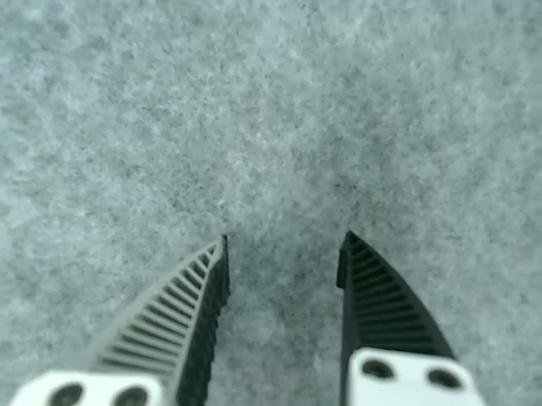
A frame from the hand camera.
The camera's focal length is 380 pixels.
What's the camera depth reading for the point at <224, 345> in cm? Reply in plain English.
From the look of it, the point at <224, 345> is 13.7 cm from the camera.
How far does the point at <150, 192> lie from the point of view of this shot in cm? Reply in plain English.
The point at <150, 192> appears at a camera distance of 12.7 cm.
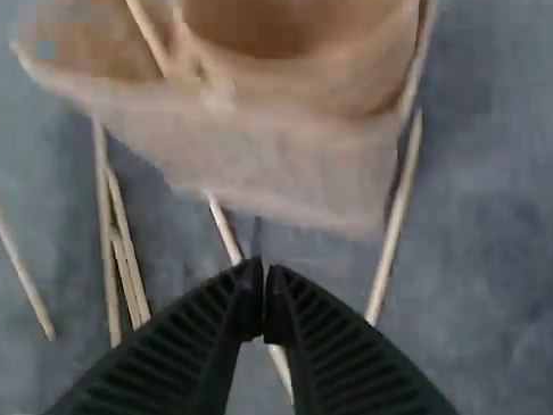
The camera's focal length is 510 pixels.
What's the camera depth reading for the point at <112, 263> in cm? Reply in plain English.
From the look of it, the point at <112, 263> is 33.7 cm from the camera.
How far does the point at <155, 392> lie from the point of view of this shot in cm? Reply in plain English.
The point at <155, 392> appears at a camera distance of 8.7 cm.
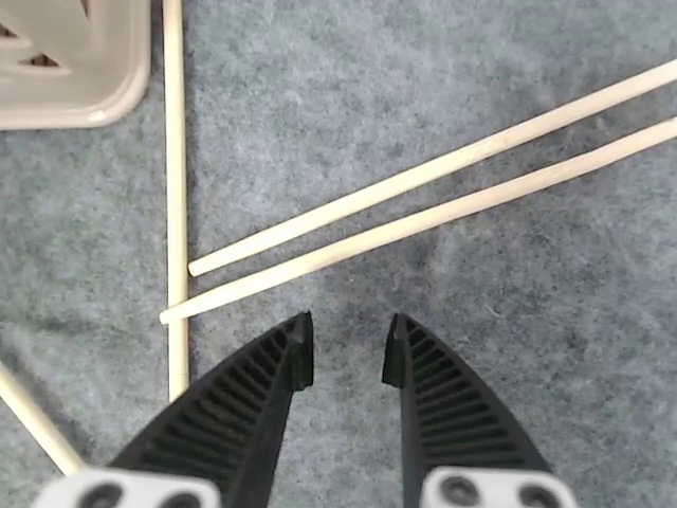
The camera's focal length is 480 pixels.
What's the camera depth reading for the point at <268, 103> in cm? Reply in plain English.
From the look of it, the point at <268, 103> is 15.2 cm from the camera.
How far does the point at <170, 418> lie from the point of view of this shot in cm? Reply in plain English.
The point at <170, 418> appears at a camera distance of 8.9 cm.
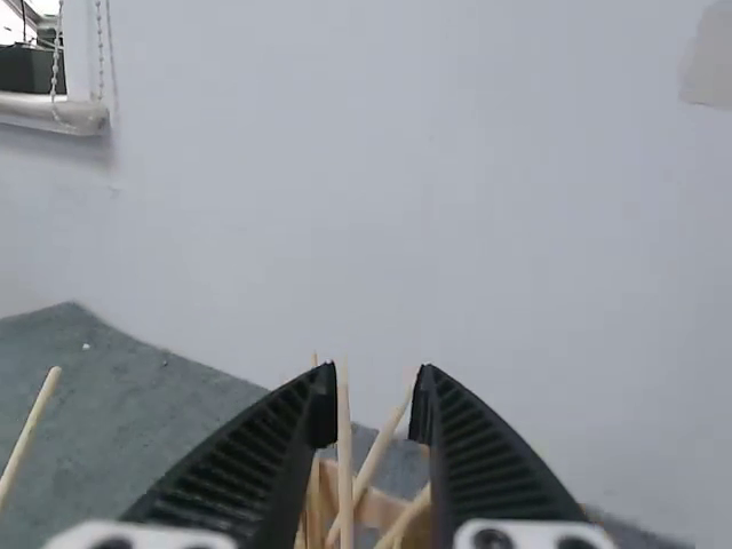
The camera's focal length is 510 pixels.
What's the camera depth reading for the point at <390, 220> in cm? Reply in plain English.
From the look of it, the point at <390, 220> is 46.3 cm from the camera.
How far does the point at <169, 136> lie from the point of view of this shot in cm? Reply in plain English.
The point at <169, 136> appears at a camera distance of 52.5 cm.
